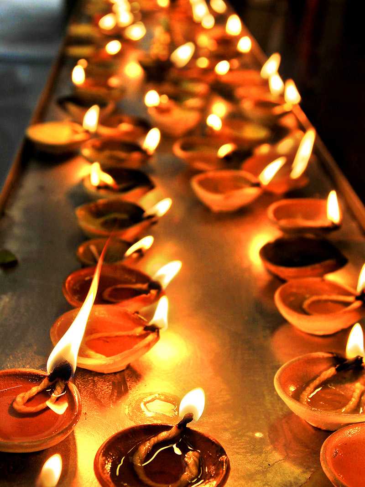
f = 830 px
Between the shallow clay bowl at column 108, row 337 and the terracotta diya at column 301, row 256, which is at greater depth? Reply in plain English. Ranking the shallow clay bowl at column 108, row 337 and the terracotta diya at column 301, row 256 by depth, the farther comes out as the terracotta diya.
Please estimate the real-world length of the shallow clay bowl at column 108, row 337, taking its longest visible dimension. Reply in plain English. Measured end to end, the shallow clay bowl at column 108, row 337 is approximately 63 mm.
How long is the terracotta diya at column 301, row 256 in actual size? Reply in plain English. The longest measurement of the terracotta diya at column 301, row 256 is around 63 mm.
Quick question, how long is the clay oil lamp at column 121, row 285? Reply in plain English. The longest visible dimension of the clay oil lamp at column 121, row 285 is 71 mm.
